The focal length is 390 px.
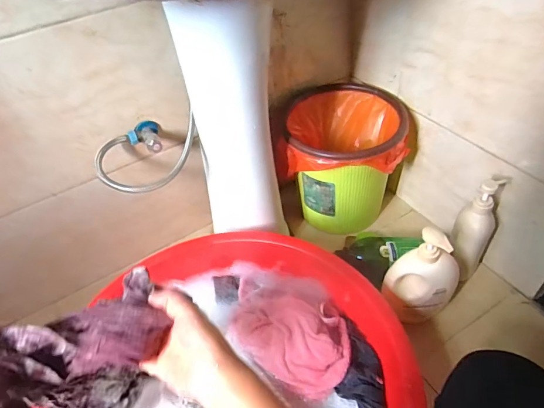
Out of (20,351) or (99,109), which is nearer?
(20,351)

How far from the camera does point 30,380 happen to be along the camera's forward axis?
1.210 feet

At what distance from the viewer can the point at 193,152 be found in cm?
88.9

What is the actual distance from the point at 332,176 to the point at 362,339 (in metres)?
0.340

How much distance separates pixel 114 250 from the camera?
94.8cm

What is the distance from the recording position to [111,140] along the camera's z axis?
2.466 feet

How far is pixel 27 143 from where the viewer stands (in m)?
0.700

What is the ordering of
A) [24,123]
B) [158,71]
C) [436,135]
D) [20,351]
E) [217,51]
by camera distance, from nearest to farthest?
[20,351] → [217,51] → [24,123] → [158,71] → [436,135]

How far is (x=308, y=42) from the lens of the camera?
90.5cm

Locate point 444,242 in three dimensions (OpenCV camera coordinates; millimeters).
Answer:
(284, 64, 646)

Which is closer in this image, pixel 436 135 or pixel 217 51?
pixel 217 51

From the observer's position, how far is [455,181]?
2.825 feet

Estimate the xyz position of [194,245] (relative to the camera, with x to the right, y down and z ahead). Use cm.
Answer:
(-15.5, 8.3, 78.3)

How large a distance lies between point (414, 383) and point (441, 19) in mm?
628

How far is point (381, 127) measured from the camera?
0.912 m

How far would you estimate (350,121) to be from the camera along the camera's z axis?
0.982 m

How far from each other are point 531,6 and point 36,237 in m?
0.972

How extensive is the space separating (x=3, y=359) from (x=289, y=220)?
75.4 cm

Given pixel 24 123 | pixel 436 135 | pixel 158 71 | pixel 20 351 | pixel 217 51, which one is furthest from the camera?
pixel 436 135

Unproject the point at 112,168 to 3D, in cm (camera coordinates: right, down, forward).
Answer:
(-32.4, -7.2, 79.4)

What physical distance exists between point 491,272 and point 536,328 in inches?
5.22

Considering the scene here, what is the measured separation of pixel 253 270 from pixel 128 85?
433 millimetres

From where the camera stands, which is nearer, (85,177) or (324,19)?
(85,177)
